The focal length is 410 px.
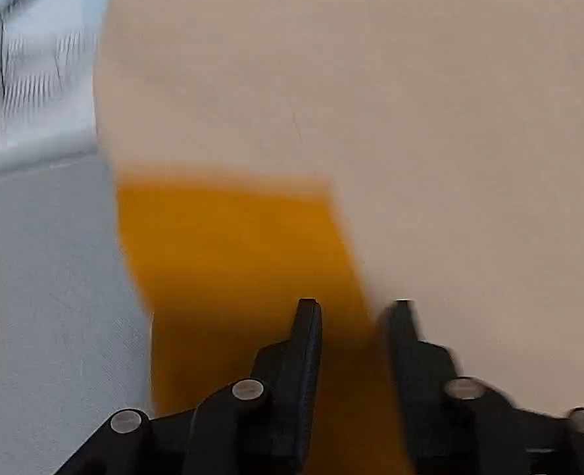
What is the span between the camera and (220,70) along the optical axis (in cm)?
15.2

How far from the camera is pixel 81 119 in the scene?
17.2 centimetres

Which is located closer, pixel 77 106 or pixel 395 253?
pixel 395 253

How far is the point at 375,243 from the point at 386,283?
15mm

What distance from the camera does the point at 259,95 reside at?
15.0 cm

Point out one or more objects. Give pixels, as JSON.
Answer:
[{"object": "half-folded garment", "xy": [420, 102]}]

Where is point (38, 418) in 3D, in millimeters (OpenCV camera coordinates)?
(-110, 77, 133)

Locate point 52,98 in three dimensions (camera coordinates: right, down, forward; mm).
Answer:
(-127, -68, 174)

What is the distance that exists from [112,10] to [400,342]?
18.6cm

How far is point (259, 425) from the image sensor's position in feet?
0.249

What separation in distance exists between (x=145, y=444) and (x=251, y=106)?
122 millimetres

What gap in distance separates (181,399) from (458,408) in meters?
0.087

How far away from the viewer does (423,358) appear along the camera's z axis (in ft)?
0.300

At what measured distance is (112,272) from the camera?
5.98 inches

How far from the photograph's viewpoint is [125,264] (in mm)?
153

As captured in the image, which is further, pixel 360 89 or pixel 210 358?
pixel 360 89

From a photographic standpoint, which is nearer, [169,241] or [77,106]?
[169,241]

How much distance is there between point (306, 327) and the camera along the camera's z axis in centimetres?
10.3
